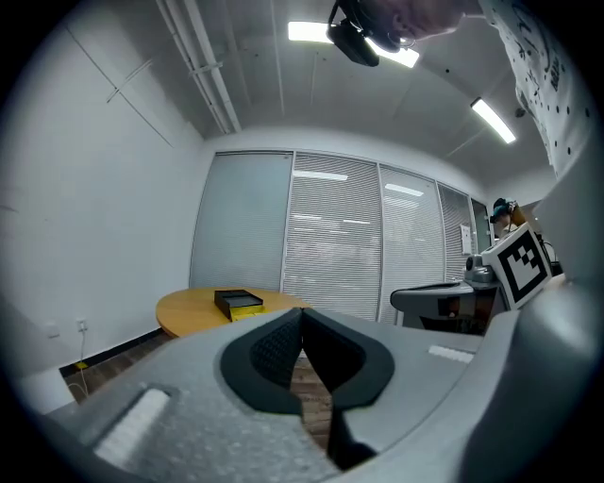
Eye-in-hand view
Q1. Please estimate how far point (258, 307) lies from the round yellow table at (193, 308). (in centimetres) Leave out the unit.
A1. 34

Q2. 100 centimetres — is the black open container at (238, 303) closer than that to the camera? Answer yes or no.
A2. Yes.

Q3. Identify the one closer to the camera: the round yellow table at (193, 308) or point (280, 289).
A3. round yellow table at (193, 308)

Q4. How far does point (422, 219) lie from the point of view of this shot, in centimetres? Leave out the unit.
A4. 144

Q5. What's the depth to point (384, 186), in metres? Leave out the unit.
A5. 1.45

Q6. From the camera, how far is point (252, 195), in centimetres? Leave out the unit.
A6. 140

